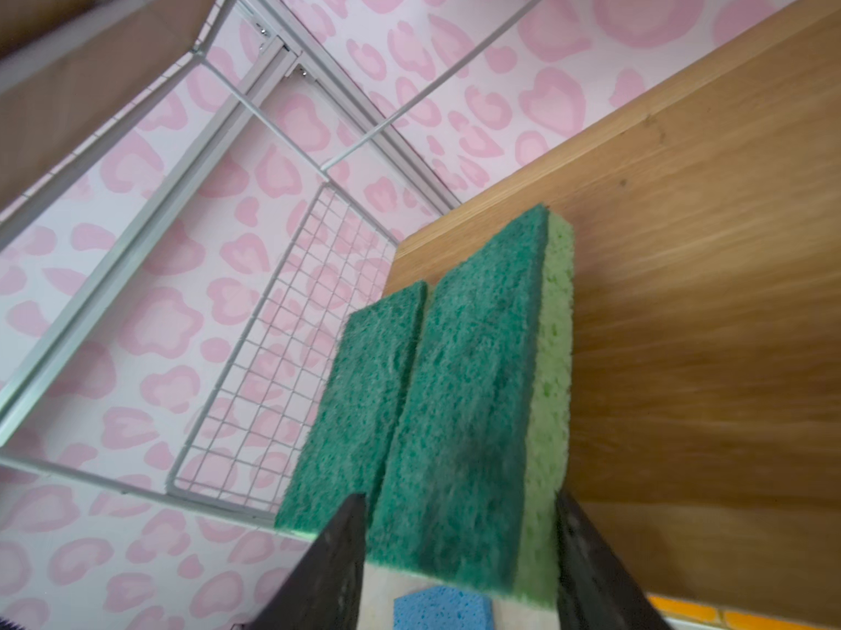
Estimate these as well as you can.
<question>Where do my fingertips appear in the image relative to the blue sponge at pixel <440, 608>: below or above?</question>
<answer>The fingertips appear above the blue sponge at pixel <440, 608> in the image.</answer>
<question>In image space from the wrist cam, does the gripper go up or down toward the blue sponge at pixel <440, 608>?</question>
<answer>It has to go down to point at the blue sponge at pixel <440, 608>.</answer>
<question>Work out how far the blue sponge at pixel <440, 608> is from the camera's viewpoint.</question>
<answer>That's 0.366 meters.</answer>
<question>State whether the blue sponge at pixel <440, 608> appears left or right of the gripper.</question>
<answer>Left, I think.</answer>
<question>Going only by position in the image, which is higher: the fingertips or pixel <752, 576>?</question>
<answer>The fingertips are higher in the image.</answer>
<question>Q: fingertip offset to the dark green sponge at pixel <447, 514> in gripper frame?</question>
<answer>0.001 meters to the left, 0.002 meters down and 0.001 meters forward in the gripper frame.</answer>
